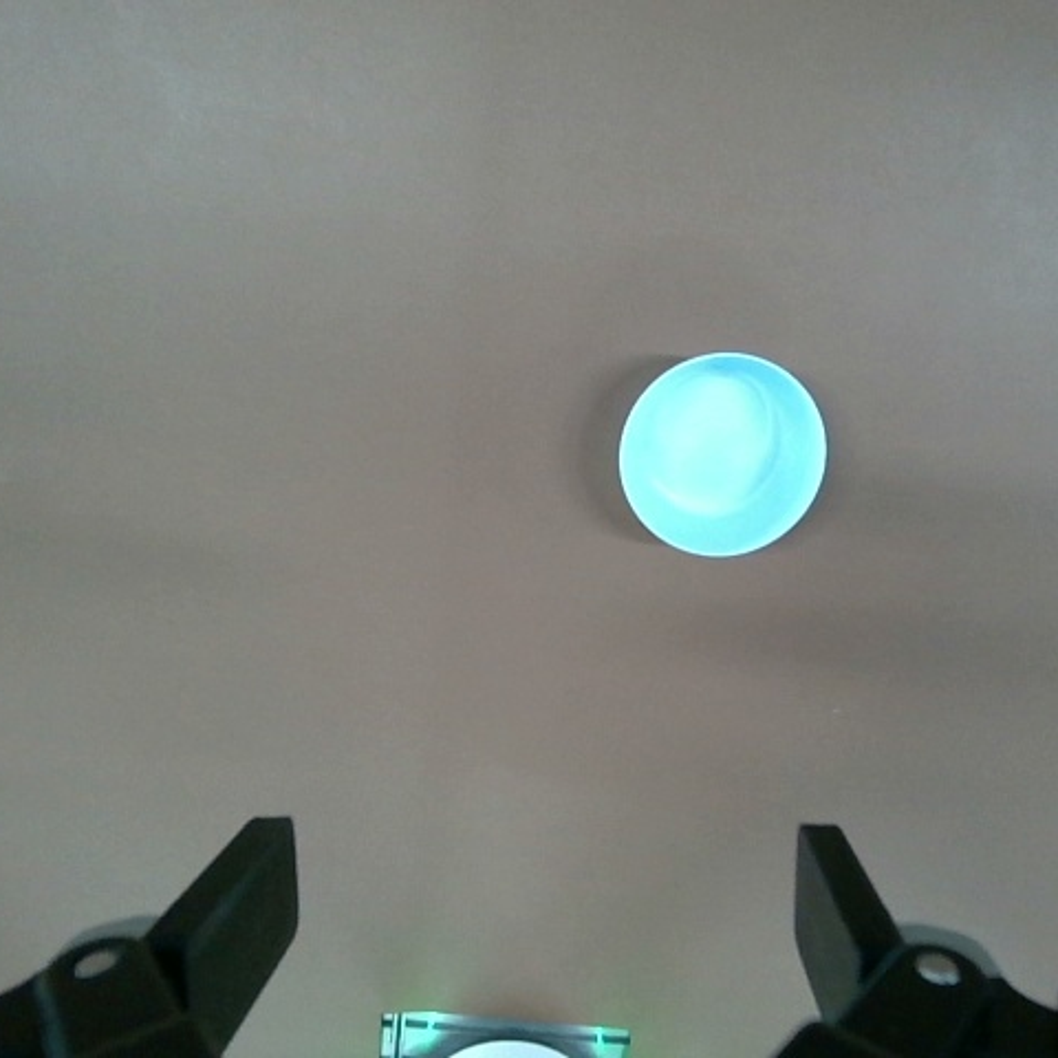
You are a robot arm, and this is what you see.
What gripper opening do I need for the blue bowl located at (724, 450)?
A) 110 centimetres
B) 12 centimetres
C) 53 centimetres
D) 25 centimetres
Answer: B)
